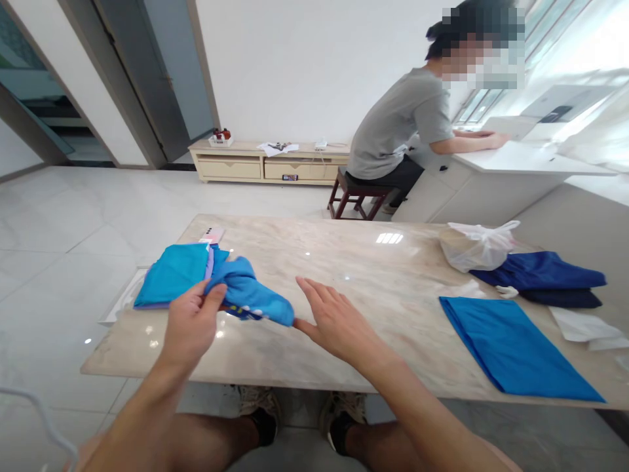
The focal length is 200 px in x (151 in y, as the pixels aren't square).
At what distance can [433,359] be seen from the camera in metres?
0.499

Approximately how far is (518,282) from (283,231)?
74.0cm

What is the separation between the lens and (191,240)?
691 mm

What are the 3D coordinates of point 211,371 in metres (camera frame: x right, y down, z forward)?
(-0.217, 0.379, 0.394)

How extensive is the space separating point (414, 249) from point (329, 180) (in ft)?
4.916

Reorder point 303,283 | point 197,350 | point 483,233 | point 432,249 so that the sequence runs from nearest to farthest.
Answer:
point 197,350, point 303,283, point 483,233, point 432,249

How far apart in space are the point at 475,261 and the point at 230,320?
73.3 centimetres

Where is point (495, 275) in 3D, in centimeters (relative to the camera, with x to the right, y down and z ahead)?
(53.8, 16.2, 72.8)

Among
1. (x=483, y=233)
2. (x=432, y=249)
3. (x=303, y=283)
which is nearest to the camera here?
(x=303, y=283)

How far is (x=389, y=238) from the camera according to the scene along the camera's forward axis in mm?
839

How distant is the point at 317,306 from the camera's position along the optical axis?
32.7 centimetres

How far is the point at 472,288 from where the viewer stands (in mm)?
700

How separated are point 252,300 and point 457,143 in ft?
3.827

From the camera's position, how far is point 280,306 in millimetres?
330

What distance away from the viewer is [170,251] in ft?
1.836

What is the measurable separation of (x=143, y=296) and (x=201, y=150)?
1852 millimetres

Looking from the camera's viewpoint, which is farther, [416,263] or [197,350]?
[416,263]

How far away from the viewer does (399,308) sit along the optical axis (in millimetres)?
591

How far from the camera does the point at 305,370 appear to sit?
43.0 centimetres

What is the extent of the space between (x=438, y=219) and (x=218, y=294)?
1191mm

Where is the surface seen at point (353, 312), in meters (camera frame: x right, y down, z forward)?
(0.058, 0.159, 0.332)

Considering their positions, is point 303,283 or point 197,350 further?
point 303,283

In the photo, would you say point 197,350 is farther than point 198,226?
No
